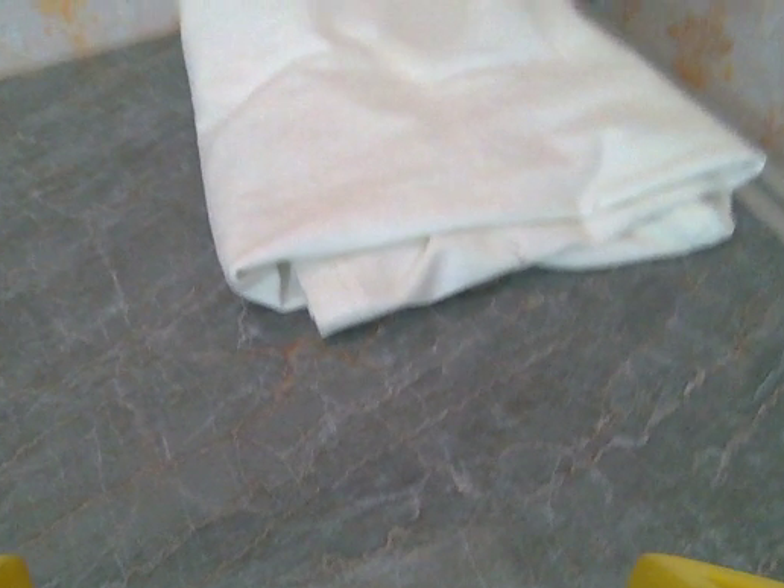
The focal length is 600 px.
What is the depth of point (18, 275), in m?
0.272
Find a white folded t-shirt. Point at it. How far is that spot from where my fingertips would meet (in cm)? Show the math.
Where the fingertips would meet: at (329, 583), depth ≈ 9.3 cm
White folded t-shirt: at (441, 152), depth ≈ 25.0 cm
Forward = object depth − fingertip depth = 25.0 − 9.3 = 15.7 cm
Right of the fingertips ≈ 4.8 cm
Down from the fingertips ≈ -12.3 cm
Total distance = √(forward² + right² + down²) = √(15.7² + 4.8² + (-12.3)²) = 20.5 cm
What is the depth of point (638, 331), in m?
0.227
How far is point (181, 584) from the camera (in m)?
0.192
